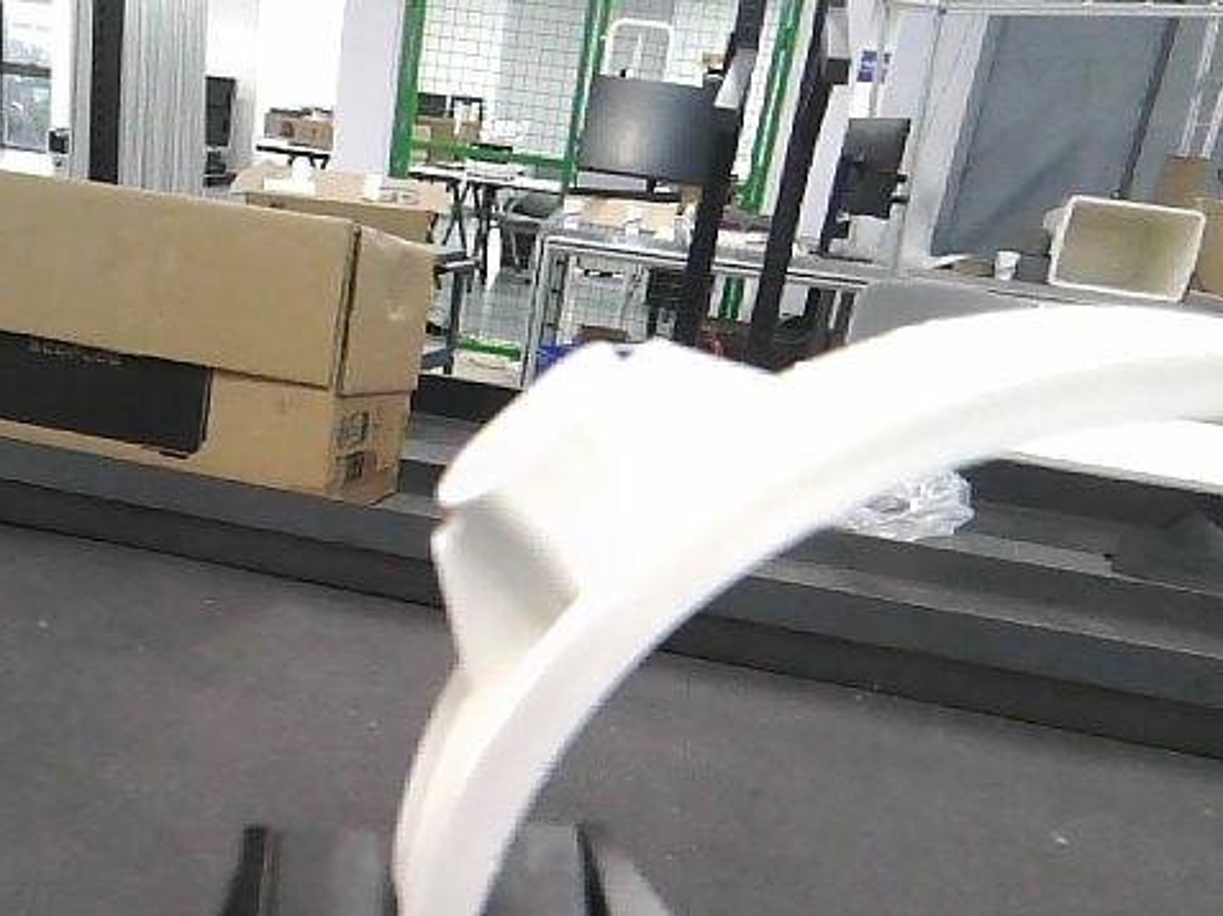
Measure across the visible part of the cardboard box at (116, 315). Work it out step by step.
Physical span ≈ 21.2 cm
Opposite edges: (94, 450), (138, 192)
Span in the image = √((138 - 94)² + (450 - 192)²) = 262 px
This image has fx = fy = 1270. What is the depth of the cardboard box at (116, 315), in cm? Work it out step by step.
Distance = focal length · physical span / span in the image = 1270 · 21.2 / 262 = 102.8 cm
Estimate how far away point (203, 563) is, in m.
1.05
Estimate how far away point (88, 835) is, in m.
0.68
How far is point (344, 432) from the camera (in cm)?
104.1
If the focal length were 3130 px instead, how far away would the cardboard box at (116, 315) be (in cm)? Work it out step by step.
Distance = focal length · physical span / span in the image = 3130 · 21.2 / 262 = 253.3 cm
